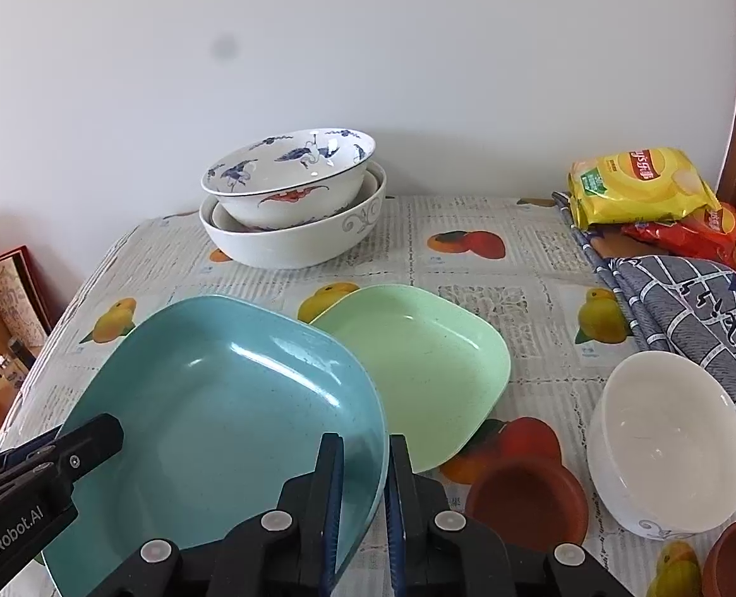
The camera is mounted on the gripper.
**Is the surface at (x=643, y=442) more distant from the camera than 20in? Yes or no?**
no

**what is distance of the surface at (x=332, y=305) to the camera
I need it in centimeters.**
30.1cm

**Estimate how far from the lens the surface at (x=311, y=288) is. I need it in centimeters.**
35.8cm

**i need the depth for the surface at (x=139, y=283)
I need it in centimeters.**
40.9cm

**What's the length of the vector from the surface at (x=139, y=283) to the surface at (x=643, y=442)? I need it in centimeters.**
52.3cm

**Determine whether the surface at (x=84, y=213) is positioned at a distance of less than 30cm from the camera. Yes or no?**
no

